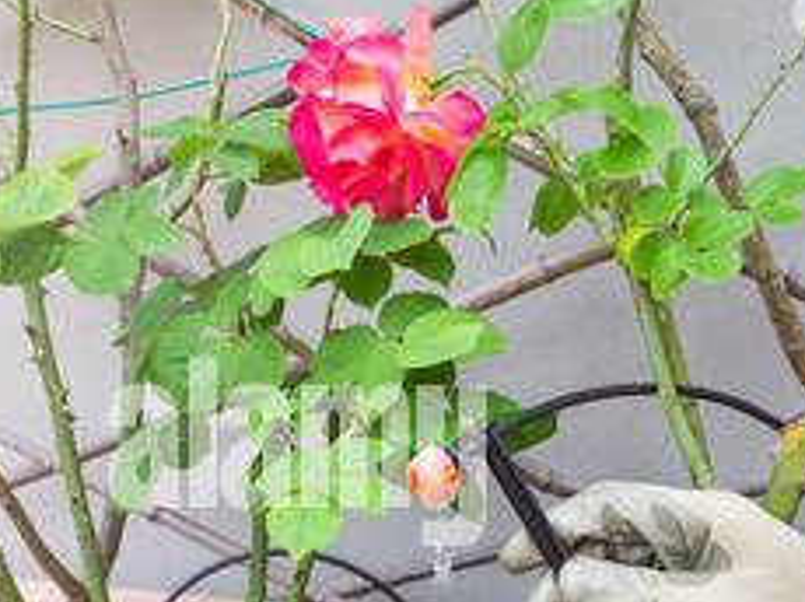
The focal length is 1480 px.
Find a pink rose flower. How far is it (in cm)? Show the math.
Pixel: (379, 120)
Opposite edges: (337, 22), (418, 211)
Span in the image = sqrt((418 - 337)**2 + (211 - 22)**2) = 206 px
True span ~ 7.8 cm
Depth = focal length * true span / span in the image = 1480 * 7.8 / 206 = 56.0 cm
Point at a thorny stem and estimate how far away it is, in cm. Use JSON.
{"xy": [89, 554], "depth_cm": 69.9}
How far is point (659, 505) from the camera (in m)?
0.609
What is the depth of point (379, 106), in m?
0.553
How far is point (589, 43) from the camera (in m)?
0.832
